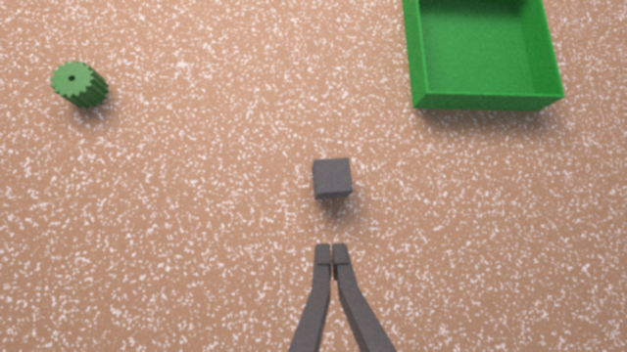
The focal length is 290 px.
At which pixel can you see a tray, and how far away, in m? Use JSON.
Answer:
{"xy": [480, 55], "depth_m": 0.311}

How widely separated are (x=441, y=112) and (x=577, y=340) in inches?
9.33

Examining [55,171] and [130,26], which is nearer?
[55,171]

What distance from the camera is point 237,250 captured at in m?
0.25

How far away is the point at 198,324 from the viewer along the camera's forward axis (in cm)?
23.3

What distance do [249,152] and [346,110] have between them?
0.10 m

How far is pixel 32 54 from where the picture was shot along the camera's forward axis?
275 millimetres

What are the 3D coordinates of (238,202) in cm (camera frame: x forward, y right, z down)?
(25.8, -6.7, 2.4)

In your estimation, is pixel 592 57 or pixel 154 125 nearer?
pixel 154 125

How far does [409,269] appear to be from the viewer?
0.26 meters

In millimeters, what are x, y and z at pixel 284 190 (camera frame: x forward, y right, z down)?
(263, -27, 13)

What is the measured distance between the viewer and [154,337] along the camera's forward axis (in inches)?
8.98

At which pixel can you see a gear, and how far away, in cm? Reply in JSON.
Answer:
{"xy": [79, 84], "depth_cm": 24.8}

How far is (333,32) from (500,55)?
184 millimetres

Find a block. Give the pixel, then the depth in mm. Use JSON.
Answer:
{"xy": [331, 178], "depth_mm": 238}

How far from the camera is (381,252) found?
10.12 inches

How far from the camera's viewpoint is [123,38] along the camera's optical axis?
0.29 meters

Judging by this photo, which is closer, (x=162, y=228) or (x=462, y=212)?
(x=162, y=228)

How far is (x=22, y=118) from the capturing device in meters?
0.26

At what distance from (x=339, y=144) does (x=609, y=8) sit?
378mm
